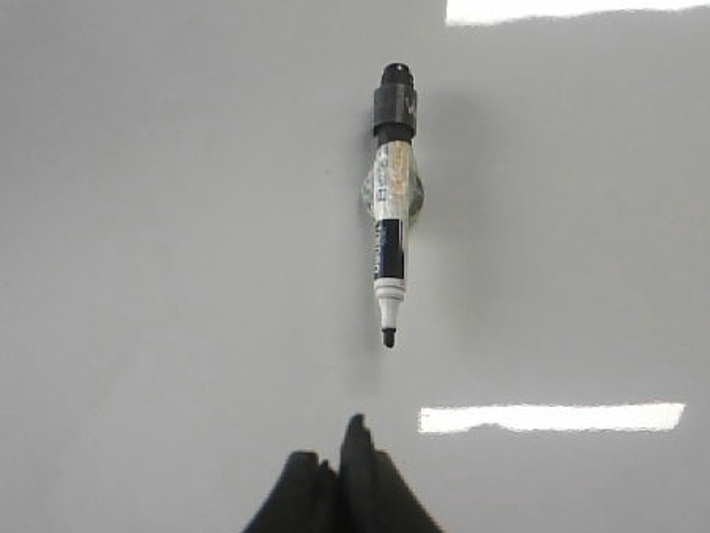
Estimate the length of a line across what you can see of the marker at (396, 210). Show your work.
Physical span ≈ 13.0 cm
Edge pixels: (396, 63), (396, 338)
Apparent span = 338 - 63 = 275 px
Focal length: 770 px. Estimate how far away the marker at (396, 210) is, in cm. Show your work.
Distance from the camera = focal length × physical span / apparent span = 770 × 13.0 / 275 = 36.4 cm
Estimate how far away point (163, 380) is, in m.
0.366
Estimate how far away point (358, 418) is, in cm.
34.0
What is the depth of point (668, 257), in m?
0.369
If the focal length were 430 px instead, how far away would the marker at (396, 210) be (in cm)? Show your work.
Distance from the camera = focal length × physical span / apparent span = 430 × 13.0 / 275 = 20.3 cm
